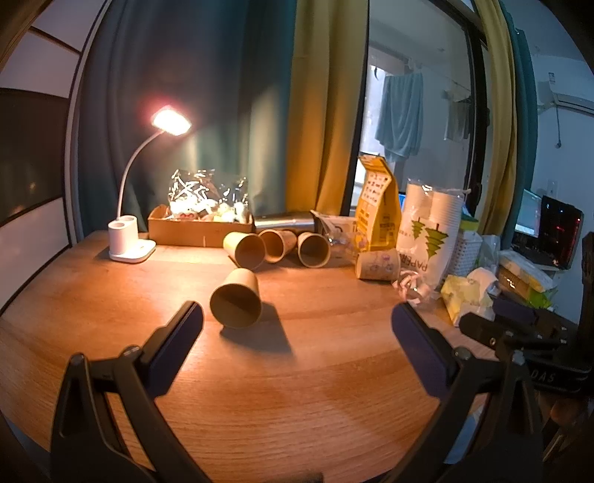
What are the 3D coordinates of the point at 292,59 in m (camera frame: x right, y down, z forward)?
(-0.006, -0.427, 0.414)

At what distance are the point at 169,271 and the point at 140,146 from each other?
0.27 metres

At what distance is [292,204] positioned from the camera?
62.6 centimetres

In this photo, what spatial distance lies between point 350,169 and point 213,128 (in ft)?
1.36

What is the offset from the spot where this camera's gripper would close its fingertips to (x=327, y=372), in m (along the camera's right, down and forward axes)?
(0.039, 0.120, 0.104)

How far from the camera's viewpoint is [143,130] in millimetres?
430

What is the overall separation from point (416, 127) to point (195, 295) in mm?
1684

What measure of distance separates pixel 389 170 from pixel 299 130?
0.784 ft

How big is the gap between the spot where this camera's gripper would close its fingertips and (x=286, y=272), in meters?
0.33

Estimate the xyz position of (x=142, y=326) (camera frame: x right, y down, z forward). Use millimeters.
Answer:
(-209, 117, 245)

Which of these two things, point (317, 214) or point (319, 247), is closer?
point (319, 247)

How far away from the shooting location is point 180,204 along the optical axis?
0.48m

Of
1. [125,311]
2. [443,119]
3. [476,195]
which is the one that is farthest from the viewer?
[443,119]

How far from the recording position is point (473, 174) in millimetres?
926

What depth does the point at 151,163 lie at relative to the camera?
48.1cm

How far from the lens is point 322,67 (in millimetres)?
444

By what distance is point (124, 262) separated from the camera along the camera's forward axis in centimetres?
38.0

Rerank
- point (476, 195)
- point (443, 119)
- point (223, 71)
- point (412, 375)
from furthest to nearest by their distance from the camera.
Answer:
point (443, 119), point (476, 195), point (223, 71), point (412, 375)

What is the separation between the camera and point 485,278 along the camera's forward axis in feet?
0.99

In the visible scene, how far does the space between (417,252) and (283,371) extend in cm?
36.7

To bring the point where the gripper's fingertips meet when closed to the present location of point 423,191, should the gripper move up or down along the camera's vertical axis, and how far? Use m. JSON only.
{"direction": "up", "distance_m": 0.140}

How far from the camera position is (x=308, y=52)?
41.5 cm

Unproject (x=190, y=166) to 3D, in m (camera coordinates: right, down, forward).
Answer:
(-0.273, -0.195, 0.530)

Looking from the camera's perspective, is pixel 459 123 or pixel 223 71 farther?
pixel 459 123

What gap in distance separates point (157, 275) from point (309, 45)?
0.62 metres

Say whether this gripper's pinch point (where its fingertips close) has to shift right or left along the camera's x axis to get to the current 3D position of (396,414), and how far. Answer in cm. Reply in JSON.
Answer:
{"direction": "right", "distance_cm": 10.9}

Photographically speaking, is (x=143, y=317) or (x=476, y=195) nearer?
(x=143, y=317)
